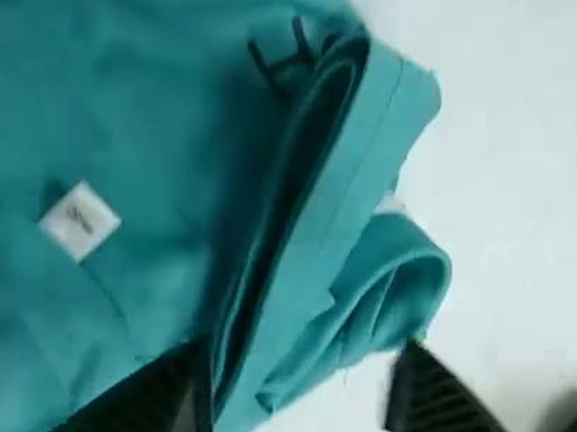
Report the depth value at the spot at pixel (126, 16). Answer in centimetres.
I'd estimate 18.2 centimetres.
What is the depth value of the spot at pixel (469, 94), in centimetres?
Maybe 22.2 centimetres.
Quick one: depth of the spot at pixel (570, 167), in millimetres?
About 231 millimetres from the camera.
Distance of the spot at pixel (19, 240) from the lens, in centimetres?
About 17.0 centimetres from the camera.
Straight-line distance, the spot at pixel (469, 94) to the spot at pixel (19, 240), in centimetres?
They're about 15.1 centimetres apart.
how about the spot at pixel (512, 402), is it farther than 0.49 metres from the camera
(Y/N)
N
